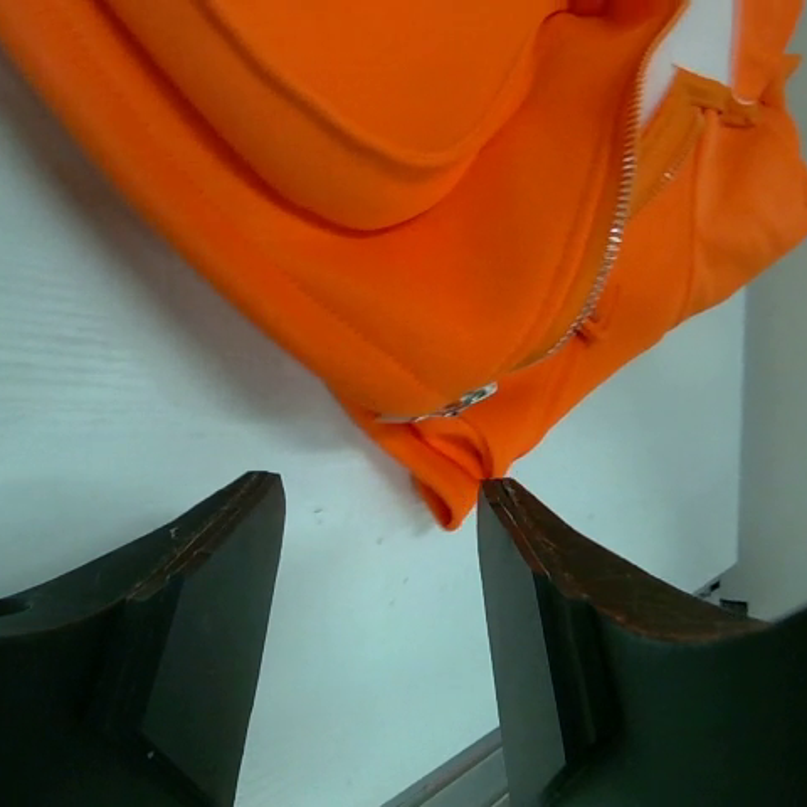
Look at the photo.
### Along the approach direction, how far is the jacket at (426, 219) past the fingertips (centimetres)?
8.4 centimetres

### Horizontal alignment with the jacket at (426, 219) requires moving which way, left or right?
right

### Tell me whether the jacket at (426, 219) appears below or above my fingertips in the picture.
above

